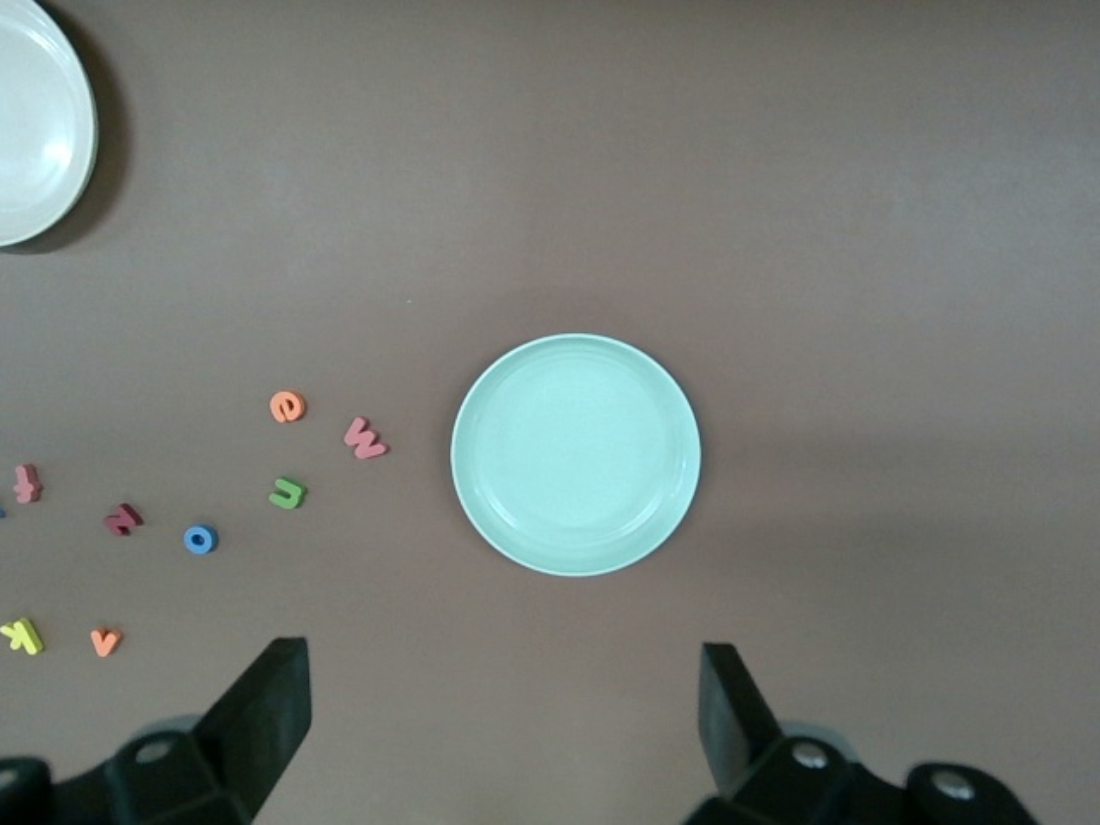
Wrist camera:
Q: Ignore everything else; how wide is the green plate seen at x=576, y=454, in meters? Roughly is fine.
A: Approximately 0.20 m.
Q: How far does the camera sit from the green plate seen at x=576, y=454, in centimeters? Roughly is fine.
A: Approximately 55 cm.
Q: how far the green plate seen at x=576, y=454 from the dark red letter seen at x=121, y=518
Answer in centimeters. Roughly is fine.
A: Approximately 40 cm.
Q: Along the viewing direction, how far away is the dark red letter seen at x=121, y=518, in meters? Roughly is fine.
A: Approximately 0.57 m.
